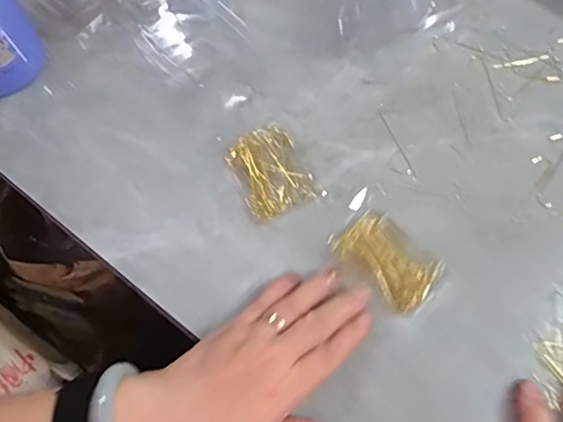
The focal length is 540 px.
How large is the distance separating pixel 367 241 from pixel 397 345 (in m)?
0.07

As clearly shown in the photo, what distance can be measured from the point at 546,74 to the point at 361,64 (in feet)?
0.50

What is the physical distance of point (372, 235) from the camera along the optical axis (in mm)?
389

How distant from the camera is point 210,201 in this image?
411 millimetres

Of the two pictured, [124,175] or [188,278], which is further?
[124,175]

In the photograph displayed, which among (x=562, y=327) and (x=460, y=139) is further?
(x=460, y=139)

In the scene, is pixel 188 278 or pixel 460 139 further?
pixel 460 139

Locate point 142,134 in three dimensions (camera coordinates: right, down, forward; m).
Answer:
(-0.113, -0.062, 0.439)

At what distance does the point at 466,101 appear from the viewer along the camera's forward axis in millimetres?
445

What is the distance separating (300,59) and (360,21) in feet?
0.22

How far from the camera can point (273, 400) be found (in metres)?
0.32

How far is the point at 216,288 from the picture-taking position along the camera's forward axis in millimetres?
390

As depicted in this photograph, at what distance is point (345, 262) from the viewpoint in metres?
0.38

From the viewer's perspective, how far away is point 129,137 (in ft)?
1.44

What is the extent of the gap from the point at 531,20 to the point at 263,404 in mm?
388

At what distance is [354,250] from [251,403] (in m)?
0.13

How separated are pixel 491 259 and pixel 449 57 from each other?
17.5 cm

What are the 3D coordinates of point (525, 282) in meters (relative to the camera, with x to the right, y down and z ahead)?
(0.174, 0.051, 0.394)

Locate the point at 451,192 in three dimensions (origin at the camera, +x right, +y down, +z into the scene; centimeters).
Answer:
(12.9, -1.4, 41.6)

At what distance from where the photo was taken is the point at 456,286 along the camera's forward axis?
389 millimetres

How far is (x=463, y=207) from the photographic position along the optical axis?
1.351 feet
